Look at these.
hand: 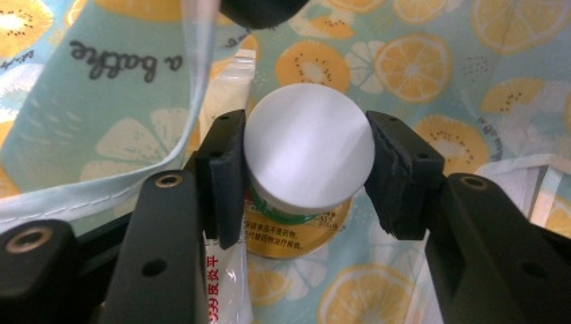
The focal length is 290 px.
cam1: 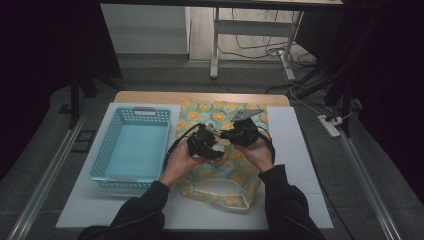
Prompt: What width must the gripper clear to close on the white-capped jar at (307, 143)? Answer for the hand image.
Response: 4 centimeters.

